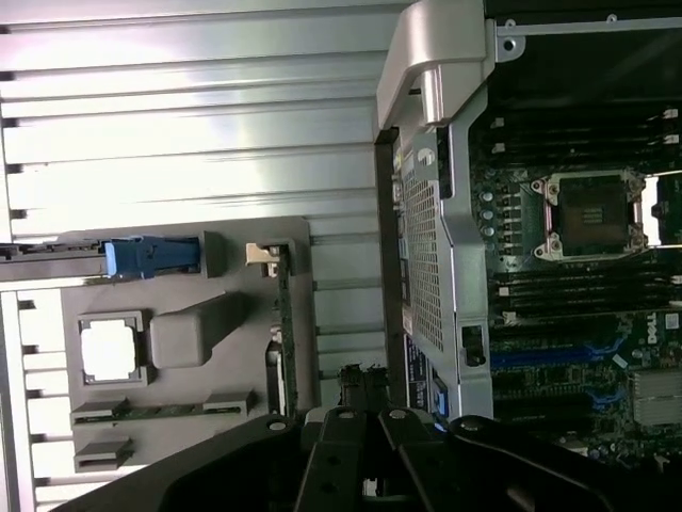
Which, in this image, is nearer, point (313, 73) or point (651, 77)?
point (651, 77)

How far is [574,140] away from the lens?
348 millimetres

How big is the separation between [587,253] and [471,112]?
0.684 ft

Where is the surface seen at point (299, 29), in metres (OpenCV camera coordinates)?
(-0.035, -0.201, 0.361)

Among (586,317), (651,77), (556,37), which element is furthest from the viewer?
(586,317)

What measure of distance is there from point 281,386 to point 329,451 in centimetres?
21.1

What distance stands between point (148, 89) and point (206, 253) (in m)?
0.162

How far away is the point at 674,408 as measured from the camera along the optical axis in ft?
1.155

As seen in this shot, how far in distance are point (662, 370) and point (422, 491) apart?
382mm

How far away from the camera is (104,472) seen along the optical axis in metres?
0.374

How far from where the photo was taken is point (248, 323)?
36.5cm

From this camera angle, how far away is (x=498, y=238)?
351 mm

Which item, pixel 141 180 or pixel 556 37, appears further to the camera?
pixel 141 180

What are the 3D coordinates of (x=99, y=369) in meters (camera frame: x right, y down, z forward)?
(-0.201, 0.090, 0.347)

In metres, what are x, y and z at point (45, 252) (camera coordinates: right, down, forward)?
(-0.152, -0.005, 0.213)

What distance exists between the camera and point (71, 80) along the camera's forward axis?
1.193 feet

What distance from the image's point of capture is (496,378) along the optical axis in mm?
356

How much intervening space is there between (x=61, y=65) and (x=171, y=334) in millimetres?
296

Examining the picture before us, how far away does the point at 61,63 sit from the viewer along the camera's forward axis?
1.191ft

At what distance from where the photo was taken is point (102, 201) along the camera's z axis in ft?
1.204

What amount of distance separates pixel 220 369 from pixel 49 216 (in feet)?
0.667

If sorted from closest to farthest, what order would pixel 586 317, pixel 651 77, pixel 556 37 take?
pixel 556 37 < pixel 651 77 < pixel 586 317

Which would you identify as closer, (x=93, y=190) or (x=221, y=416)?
(x=221, y=416)
